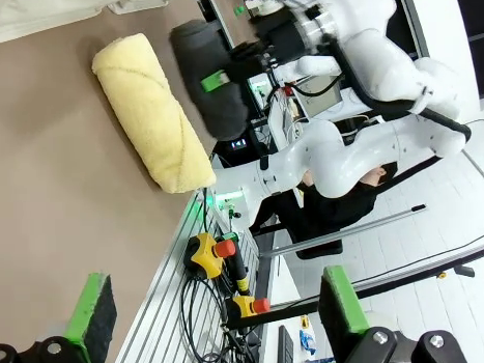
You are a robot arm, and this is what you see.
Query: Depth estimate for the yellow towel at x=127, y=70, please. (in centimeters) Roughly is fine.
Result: 43 cm
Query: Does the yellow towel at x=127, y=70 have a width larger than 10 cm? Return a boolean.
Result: false
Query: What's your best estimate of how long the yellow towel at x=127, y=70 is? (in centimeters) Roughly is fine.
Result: 21 cm
